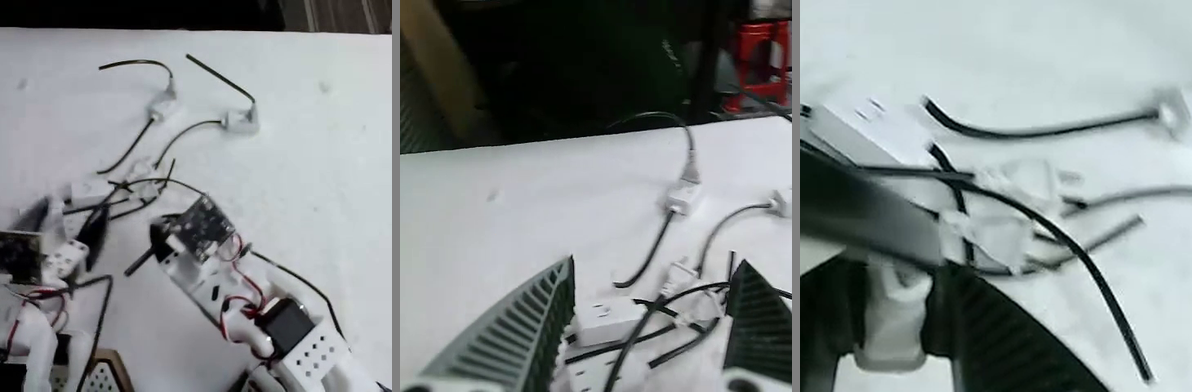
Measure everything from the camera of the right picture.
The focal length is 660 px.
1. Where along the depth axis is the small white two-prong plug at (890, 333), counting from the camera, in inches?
I'd say 4.8 inches.
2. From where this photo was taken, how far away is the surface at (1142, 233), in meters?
The camera is 0.309 meters from the surface at (1142, 233).
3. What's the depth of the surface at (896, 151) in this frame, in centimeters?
Roughly 29.7 centimeters.
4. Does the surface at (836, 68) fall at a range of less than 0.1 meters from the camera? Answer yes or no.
No
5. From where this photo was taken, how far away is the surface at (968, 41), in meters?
0.362 meters, roughly.
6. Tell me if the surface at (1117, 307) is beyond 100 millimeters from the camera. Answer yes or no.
Yes
